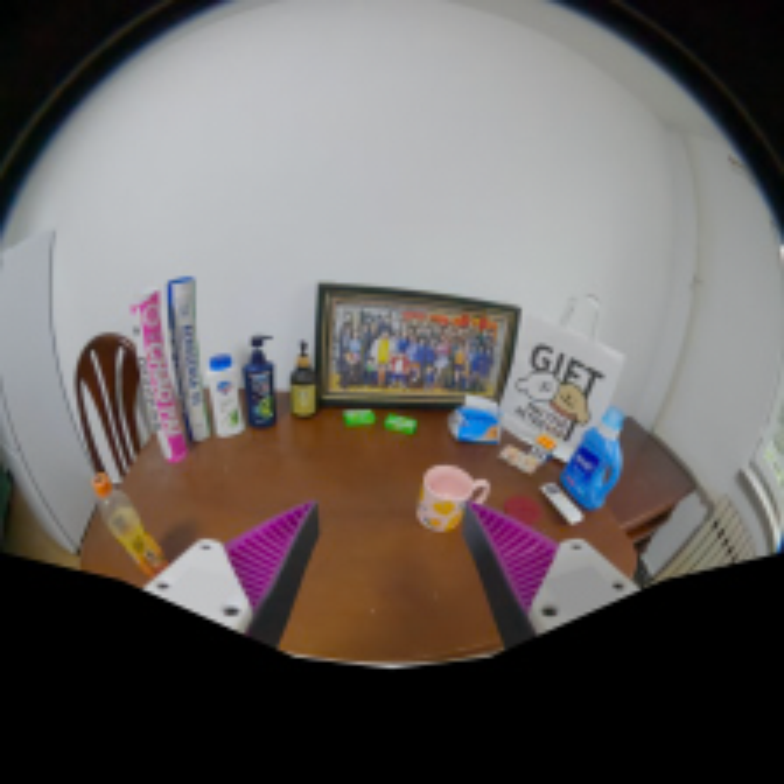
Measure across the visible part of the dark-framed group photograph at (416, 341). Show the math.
Actual span ≈ 33.7 cm
Edge pixels: (415, 403), (418, 291)
Span in the image = √((418 - 415)² + (403 - 291)²) = 112 px
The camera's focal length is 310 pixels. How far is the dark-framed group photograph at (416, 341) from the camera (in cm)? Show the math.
Distance = focal length · actual span / span in the image = 310 · 33.7 / 112 = 93.3 cm
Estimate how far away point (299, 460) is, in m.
0.67
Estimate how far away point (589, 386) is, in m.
0.68
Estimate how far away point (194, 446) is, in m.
0.64
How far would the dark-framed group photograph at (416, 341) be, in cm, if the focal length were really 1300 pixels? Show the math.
Distance = focal length · actual span / span in the image = 1300 · 33.7 / 112 = 391.2 cm
